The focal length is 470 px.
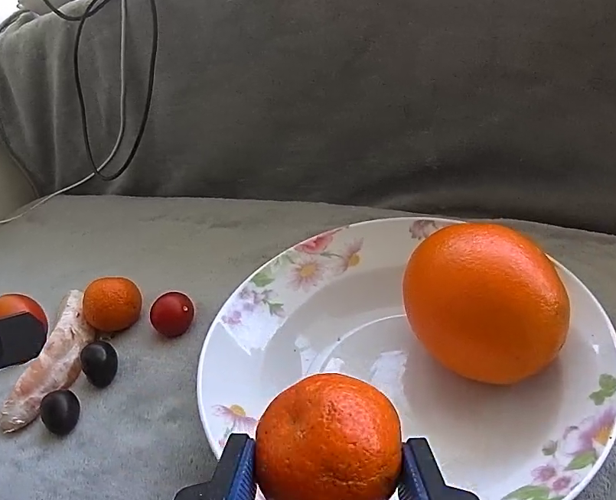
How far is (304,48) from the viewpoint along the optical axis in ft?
0.991

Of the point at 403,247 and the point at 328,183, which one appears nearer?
the point at 403,247

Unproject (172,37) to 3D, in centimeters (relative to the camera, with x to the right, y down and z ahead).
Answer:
(-10.2, -16.6, 32.7)

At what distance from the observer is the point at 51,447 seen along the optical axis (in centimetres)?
20.6

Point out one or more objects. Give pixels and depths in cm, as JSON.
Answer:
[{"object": "big orange", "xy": [487, 301], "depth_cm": 16.6}, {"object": "small tangerine", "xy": [329, 450], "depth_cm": 9.9}]

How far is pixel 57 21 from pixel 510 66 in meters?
0.370

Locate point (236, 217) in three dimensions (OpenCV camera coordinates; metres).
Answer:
(-0.052, -0.025, 0.348)

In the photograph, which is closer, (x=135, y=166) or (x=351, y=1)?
(x=351, y=1)

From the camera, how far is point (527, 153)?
0.285 metres

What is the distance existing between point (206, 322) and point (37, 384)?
0.352ft

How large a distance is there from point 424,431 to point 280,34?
0.861 ft

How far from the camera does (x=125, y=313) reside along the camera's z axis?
26.2 centimetres

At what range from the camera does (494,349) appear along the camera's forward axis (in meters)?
0.165

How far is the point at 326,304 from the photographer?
0.238 metres

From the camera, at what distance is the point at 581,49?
0.757ft

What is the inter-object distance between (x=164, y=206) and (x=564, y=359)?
1.055 ft

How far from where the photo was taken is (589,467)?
12.5cm

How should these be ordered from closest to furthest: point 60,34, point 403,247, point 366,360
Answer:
point 366,360, point 403,247, point 60,34
